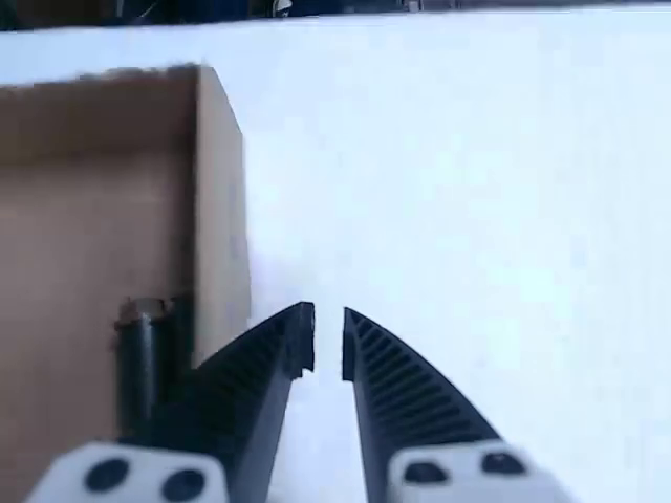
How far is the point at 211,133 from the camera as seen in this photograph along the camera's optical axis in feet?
0.502

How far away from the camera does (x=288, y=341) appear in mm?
117

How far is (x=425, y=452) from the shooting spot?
0.258ft

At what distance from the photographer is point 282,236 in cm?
19.2

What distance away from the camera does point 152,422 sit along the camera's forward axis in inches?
3.35

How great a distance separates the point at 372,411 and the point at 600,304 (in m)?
0.123

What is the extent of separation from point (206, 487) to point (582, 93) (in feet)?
0.678

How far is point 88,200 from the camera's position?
0.198m

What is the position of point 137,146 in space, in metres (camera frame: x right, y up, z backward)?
(-0.089, 0.045, -0.204)

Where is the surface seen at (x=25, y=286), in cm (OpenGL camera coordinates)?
(-12.7, -1.4, -18.9)

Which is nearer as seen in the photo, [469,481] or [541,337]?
[469,481]

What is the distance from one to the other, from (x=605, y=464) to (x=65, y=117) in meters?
0.234

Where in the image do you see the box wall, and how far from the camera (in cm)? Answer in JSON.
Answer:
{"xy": [217, 220], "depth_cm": 15.2}

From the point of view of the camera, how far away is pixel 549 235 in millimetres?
185

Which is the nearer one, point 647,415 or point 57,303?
point 647,415

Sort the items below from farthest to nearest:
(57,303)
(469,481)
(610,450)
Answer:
(57,303), (610,450), (469,481)

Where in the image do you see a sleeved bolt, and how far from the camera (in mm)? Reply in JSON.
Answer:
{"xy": [144, 361], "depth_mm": 161}

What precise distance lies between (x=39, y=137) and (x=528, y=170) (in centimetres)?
20.1

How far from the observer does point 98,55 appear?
8.80 inches
